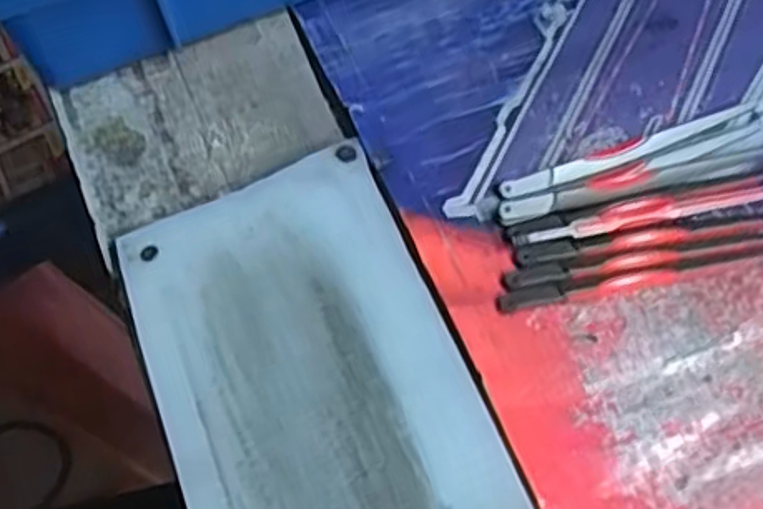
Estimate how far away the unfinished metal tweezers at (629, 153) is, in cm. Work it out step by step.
Edge pixels: (502, 201), (761, 115)
True size across the view ~ 9.8 cm
Size in pixels = sqrt((761 - 502)**2 + (201 - 115)**2) = 273 px
Focal length ~ 920 px
Distance = focal length * true size / size in pixels = 920 * 9.8 / 273 = 33.0 cm
